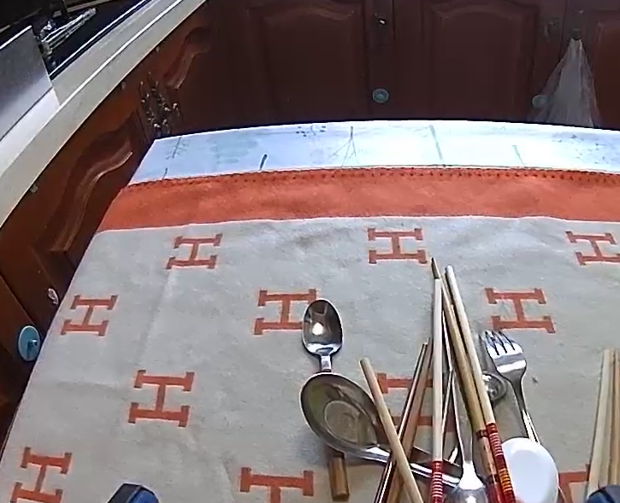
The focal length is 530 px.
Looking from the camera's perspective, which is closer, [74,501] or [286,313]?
[74,501]

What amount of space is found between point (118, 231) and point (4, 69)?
24.3cm

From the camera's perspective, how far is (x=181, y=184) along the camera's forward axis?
0.532 meters

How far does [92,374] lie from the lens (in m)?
0.369

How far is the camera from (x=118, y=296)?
0.427m

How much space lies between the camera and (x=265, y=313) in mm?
391

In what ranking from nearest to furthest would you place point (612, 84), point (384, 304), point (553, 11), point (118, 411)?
point (118, 411) < point (384, 304) < point (553, 11) < point (612, 84)

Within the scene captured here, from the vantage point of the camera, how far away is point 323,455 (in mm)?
300

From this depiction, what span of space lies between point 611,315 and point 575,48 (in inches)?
33.94

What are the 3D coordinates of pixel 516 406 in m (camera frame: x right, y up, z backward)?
(0.131, -0.097, -0.305)

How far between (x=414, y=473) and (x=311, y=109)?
3.350ft

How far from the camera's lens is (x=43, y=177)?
520 mm

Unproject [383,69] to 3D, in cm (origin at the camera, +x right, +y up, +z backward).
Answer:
(15.1, 40.4, -110.1)

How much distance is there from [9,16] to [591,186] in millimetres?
862

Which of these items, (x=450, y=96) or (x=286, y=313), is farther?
(x=450, y=96)

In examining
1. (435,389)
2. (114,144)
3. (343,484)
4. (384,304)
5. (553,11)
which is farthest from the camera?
(553,11)

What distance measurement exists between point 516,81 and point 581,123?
175 mm

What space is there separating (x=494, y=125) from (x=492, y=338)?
0.316m

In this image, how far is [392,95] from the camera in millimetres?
1140

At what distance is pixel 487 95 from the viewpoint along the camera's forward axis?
110.3 cm

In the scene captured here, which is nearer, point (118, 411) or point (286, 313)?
point (118, 411)

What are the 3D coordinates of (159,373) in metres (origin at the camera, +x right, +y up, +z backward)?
(-0.110, -0.085, -0.362)

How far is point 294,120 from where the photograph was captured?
121.4 centimetres
